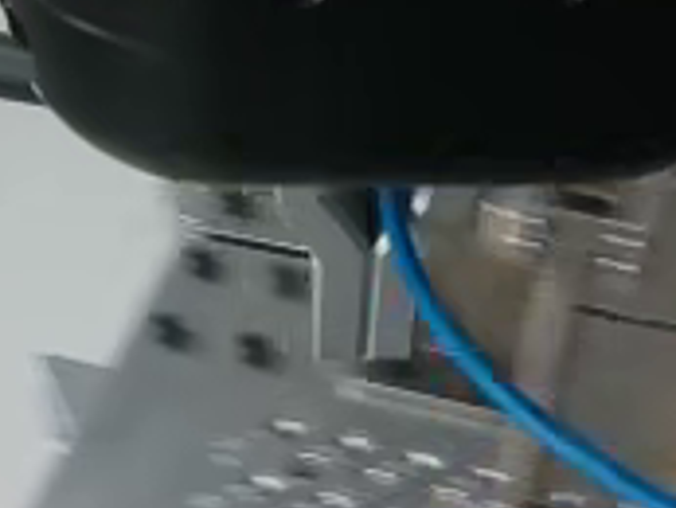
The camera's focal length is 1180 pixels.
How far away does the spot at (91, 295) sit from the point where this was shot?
1.34 m
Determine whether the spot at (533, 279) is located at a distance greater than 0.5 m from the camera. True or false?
false
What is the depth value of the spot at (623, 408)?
0.35 m
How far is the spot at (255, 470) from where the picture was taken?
0.34 m
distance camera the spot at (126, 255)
1.37 m
